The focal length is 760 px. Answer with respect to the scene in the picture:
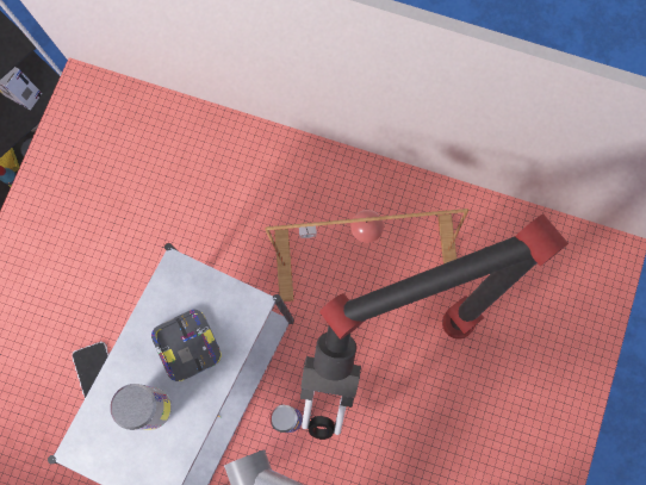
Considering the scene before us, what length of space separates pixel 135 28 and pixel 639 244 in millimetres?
1151

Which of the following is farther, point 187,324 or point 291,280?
point 291,280

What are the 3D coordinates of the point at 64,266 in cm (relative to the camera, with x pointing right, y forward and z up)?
(-56.2, 170.3, -5.3)

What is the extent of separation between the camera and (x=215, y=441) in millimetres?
1579

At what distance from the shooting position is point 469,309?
1424mm

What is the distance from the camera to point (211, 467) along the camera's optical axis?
1.566 meters

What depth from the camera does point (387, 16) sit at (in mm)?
1162

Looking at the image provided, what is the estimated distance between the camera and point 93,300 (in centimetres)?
168.0

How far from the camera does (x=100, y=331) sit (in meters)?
1.663

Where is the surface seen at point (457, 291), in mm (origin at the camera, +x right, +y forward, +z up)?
(292, 1643, -106)

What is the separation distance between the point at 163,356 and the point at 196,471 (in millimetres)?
345

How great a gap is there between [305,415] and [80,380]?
512 millimetres

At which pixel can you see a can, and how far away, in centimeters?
(285, 418), 146.5 centimeters

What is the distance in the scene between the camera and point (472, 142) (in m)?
1.488

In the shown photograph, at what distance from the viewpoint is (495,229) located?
5.487ft

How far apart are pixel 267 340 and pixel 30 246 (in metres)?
0.567
